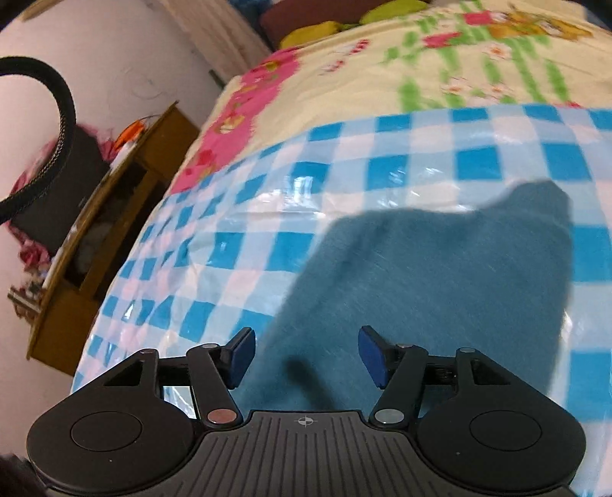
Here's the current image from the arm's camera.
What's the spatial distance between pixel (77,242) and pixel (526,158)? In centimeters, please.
About 132.6 centimeters, straight-line.
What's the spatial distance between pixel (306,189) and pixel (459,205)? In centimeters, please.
About 19.7 centimeters, straight-line.
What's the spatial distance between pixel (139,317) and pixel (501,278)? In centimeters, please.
About 57.1 centimeters, straight-line.
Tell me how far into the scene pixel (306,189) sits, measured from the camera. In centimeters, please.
The camera is 36.7 centimeters from pixel (306,189).
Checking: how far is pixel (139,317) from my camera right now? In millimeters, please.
Approximately 480 millimeters.
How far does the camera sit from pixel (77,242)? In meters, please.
Depth: 0.870 meters.
